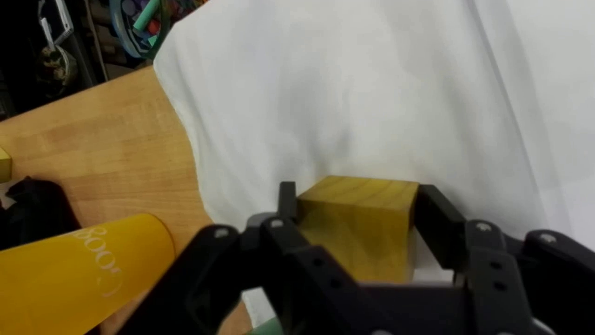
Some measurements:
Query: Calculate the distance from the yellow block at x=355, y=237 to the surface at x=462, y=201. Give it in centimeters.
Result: 6.0
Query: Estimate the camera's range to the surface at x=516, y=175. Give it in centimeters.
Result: 15.5
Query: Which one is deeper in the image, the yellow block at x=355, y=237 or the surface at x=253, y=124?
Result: surface at x=253, y=124
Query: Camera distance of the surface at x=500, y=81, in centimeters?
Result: 15.2
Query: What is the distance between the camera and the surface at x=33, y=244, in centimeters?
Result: 22.7
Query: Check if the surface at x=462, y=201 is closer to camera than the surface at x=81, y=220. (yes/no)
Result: Yes
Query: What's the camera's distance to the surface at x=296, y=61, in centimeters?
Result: 19.1
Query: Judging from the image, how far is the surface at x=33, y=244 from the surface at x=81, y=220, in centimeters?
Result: 14.1
